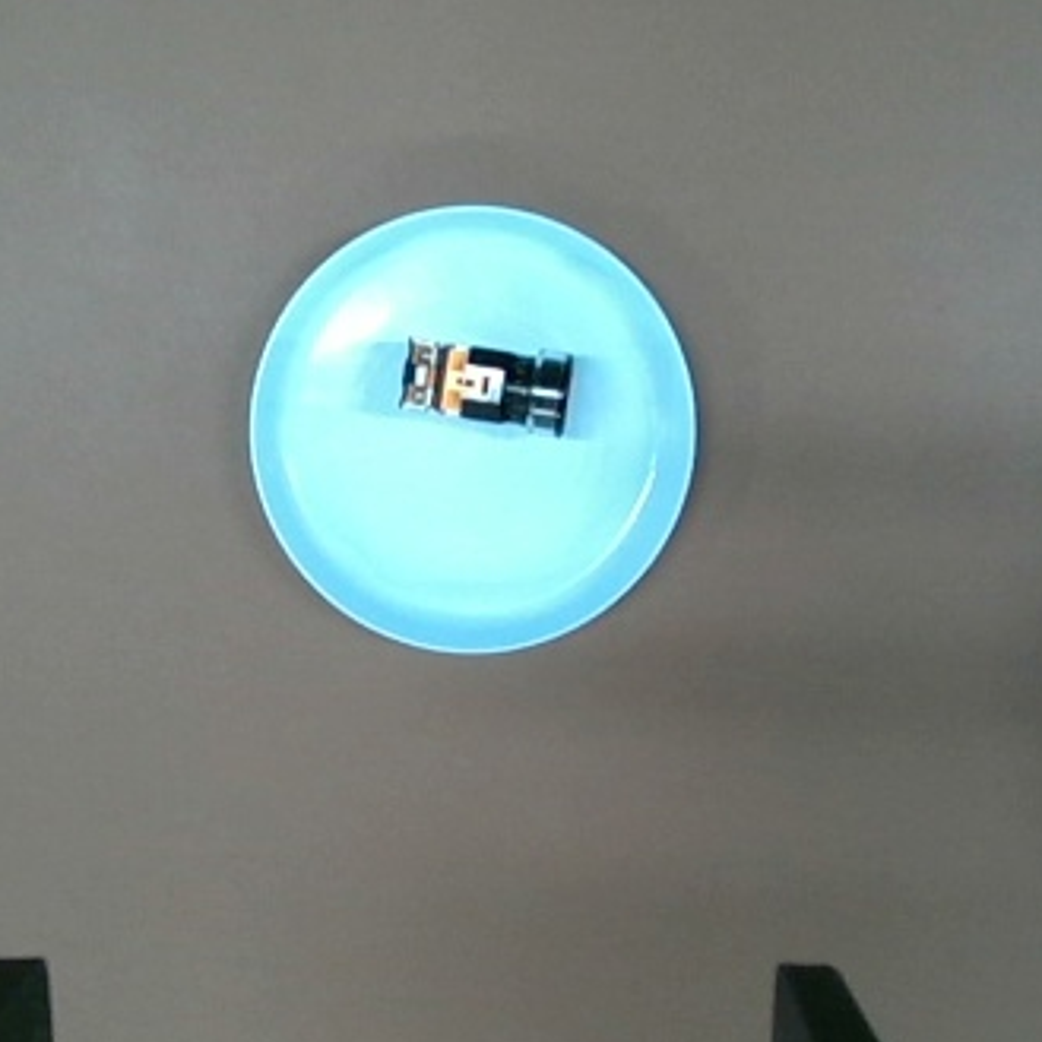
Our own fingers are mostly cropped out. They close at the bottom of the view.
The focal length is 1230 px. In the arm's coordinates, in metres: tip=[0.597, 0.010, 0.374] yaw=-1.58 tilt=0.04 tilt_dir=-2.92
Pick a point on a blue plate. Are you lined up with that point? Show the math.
Blue plate: at (454, 536)
Where the gripper would land: (457, 599)
Gap right in the image ≈ 0.000 m
Gap up in the image ≈ 0.028 m
Image right, in the arm's axes = (cos(yaw), sin(yaw)) = (cos(-1.58), sin(-1.58)) = (-0.009, -1.000)
Image up, in the arm's axes = (-sin(yaw), cos(yaw)) = (1.000, -0.009)
Move = gap right × image right + gap up × image up = 0.000 × (-0.009, -1.000) + 0.028 × (1.000, -0.009) = (0.028, 0.000) m
Goal = tip + move = (0.597, 0.010) + (0.028, 0.000) = (0.625, 0.010) m
Length of the move = √(0.028² + 0.000²) = 0.028 m
Lined up (within 0.02 m)? 0.028 ≥ 0.02, so no
